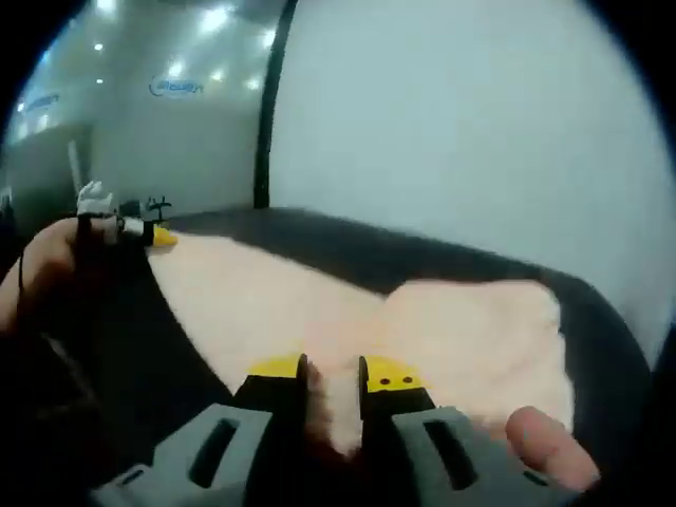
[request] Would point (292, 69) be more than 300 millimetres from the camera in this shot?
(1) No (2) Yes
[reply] (2)
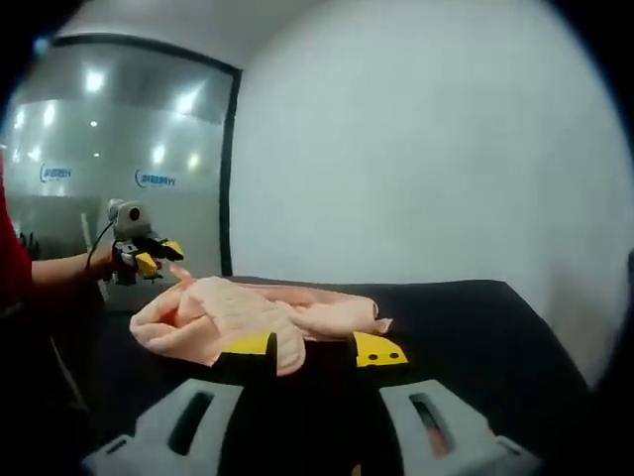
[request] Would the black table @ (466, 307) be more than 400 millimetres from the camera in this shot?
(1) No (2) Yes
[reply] (1)
